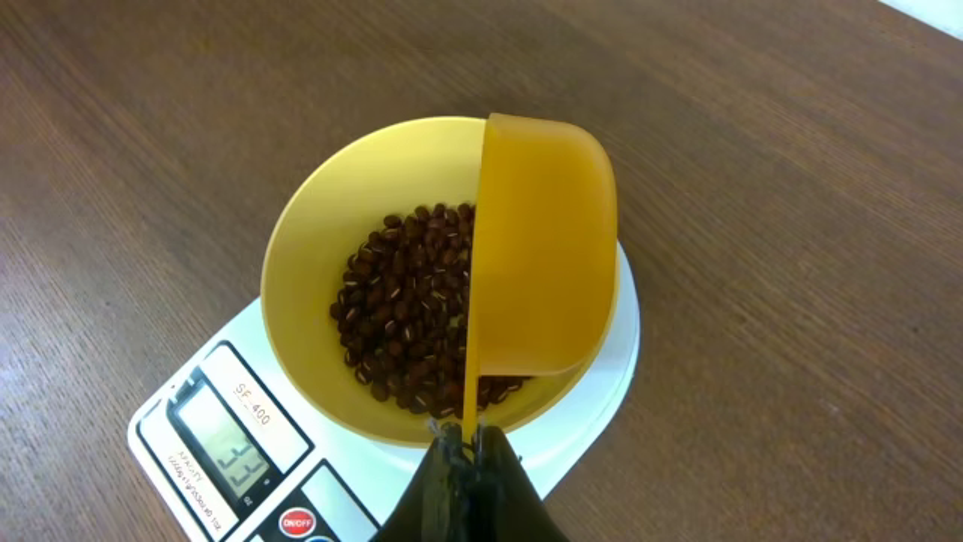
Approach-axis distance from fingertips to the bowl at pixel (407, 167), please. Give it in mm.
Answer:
125 millimeters.
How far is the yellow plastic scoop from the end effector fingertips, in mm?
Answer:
47 millimeters.
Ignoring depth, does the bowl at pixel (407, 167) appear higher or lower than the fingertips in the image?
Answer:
Higher.
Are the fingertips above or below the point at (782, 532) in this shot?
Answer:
Above.
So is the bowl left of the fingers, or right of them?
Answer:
Left.
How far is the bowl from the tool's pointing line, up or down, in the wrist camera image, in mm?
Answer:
Up: 27 millimeters.
